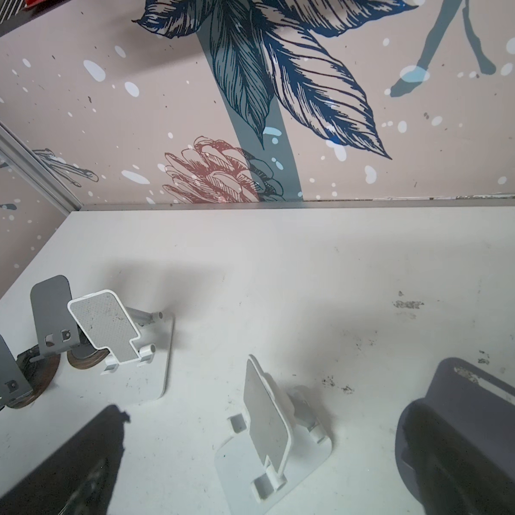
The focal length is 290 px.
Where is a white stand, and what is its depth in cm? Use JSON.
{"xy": [279, 446], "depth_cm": 19.9}
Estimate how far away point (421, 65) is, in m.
0.319
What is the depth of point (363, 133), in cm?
39.7
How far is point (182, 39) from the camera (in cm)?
37.9
